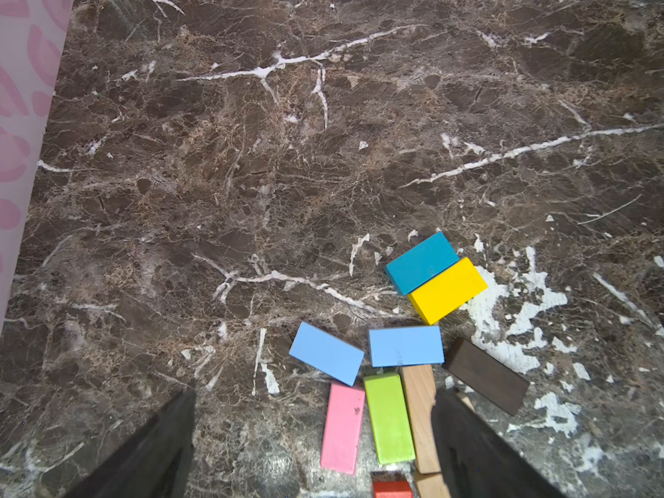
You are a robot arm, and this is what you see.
sensor-to-pink block @ (345, 408) distance: 23.2 cm
the green block @ (384, 386) real width: 3.0 cm
width across the pink block @ (345, 408): 2.8 cm
the yellow block @ (458, 284) measured length: 6.3 cm
longest side of the light blue block @ (317, 348): 6.0 cm
distance from camera to the yellow block @ (458, 284): 24.5 cm
